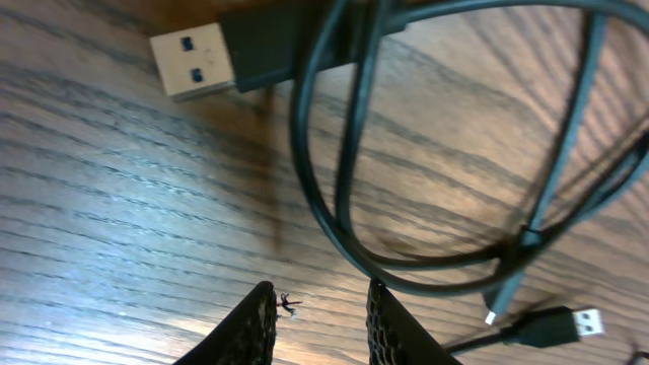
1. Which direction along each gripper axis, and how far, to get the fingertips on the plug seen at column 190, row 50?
2.7 cm left / 6.7 cm up / 0.2 cm forward.
